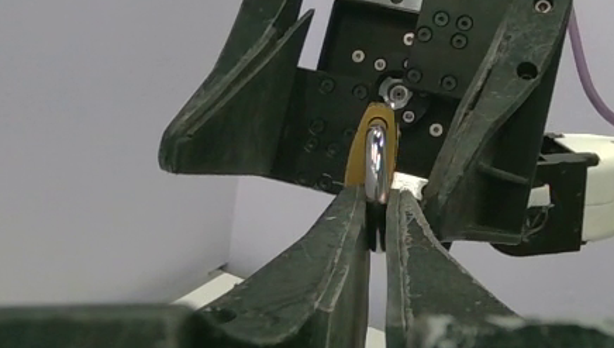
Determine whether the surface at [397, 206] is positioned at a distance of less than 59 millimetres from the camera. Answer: No
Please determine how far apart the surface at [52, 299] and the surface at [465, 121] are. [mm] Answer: About 720 millimetres, straight-line.
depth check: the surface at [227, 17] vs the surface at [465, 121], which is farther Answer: I'd go with the surface at [227, 17].
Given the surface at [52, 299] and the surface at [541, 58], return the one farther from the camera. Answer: The surface at [52, 299], it's more distant.
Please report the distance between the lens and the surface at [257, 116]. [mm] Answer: It's roughly 238 millimetres from the lens.
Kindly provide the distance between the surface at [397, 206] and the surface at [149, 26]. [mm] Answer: Best guess: 734 millimetres.
